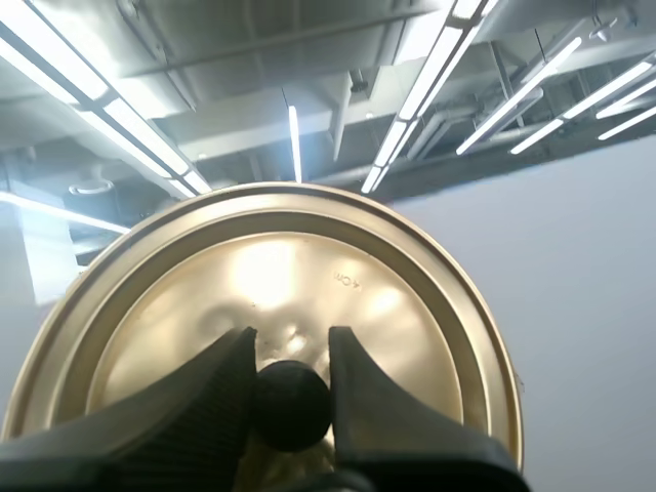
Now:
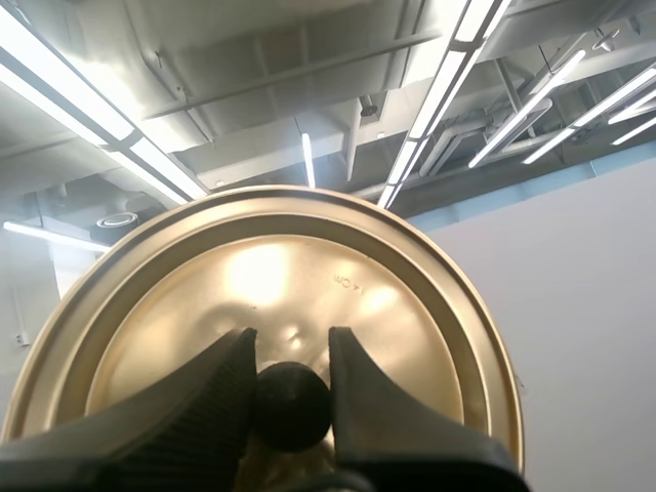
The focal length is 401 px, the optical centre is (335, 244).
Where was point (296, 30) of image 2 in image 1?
out of view
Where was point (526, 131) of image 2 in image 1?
[515, 120]
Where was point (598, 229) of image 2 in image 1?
[605, 205]
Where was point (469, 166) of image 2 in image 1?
[457, 153]
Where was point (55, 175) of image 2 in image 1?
[22, 135]
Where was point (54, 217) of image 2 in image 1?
[23, 182]
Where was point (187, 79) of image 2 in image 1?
[168, 37]
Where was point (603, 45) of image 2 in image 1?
[599, 34]
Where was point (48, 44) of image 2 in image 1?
out of view
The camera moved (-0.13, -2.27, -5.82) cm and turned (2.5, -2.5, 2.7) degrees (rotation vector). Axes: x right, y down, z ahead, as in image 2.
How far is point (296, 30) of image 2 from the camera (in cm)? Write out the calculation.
Same point in image 1: out of view, so can't triangulate
Depth: about 187.4 cm
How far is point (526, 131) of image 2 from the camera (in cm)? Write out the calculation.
Same point in image 1: (515, 120)
Lens distortion: small
Without the rotation = (515, 120) rotated by (-2.5, 2.5, -2.7) degrees = (528, 128)
Shift in y = 128 - 131 = -3 px, too small to triangulate
Depth: about 522.4 cm
